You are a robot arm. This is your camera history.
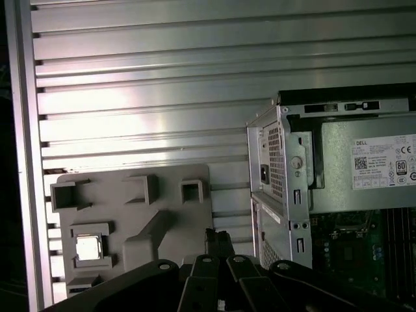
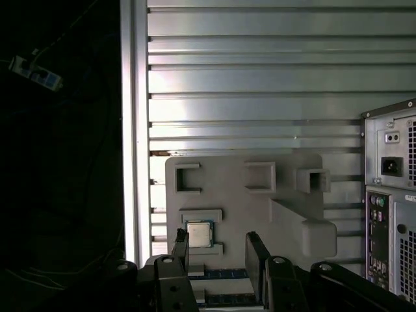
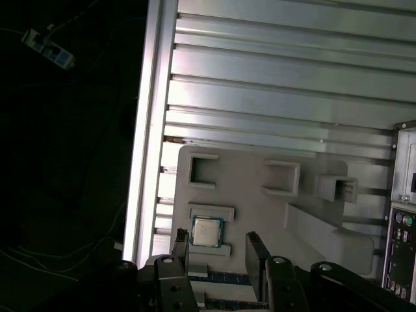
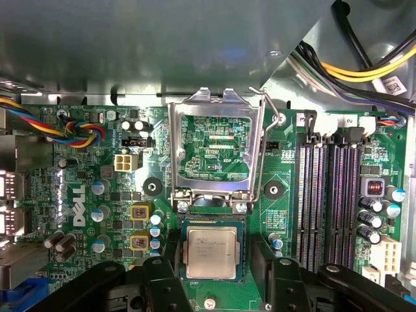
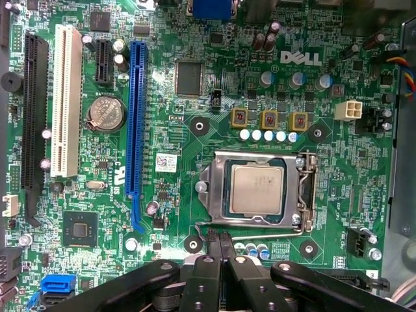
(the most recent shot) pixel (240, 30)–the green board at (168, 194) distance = 112 mm.
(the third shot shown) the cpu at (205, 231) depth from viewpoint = 313 mm.
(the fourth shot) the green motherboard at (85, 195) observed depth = 161 mm.
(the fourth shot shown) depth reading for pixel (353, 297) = 88 mm.
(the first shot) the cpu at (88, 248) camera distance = 354 mm.
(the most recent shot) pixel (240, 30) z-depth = 160 mm.
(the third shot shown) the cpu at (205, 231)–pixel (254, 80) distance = 200 mm.
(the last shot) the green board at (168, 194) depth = 163 mm.
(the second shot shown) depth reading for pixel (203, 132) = 360 mm.
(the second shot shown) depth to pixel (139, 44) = 356 mm.
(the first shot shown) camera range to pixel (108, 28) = 369 mm.
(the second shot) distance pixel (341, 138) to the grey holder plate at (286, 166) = 90 mm.
